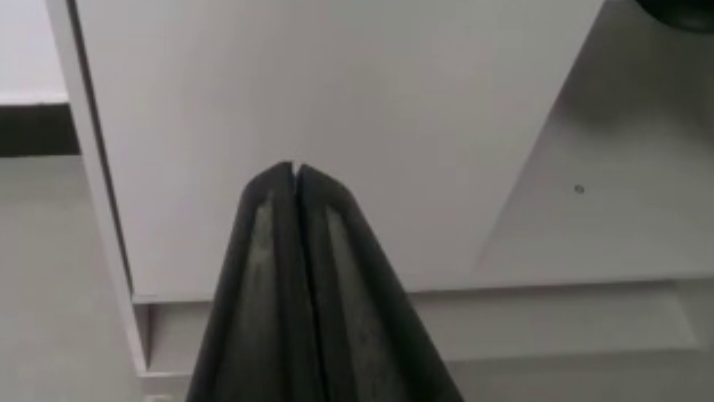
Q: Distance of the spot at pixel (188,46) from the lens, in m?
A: It's roughly 0.287 metres from the lens.
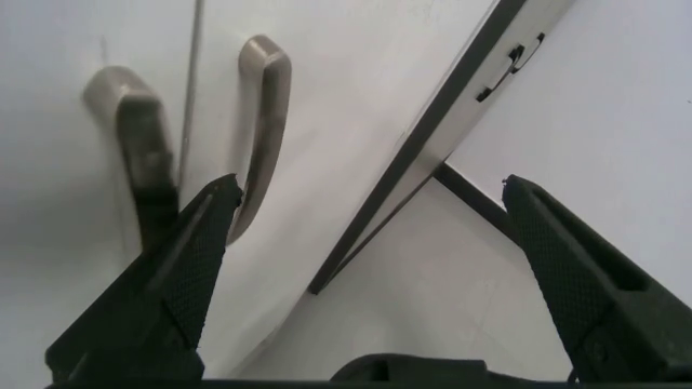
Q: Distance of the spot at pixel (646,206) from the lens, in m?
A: It's roughly 0.883 metres from the lens.
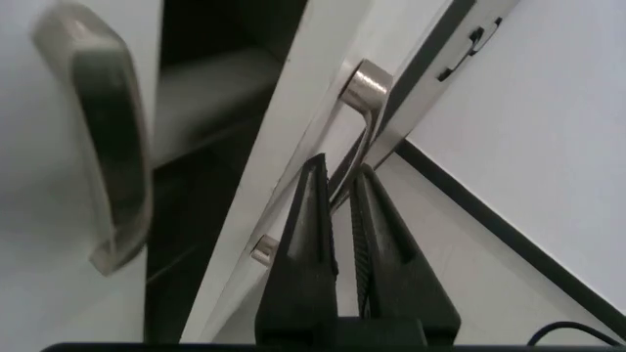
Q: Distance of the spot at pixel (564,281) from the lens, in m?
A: It's roughly 0.905 metres from the lens.
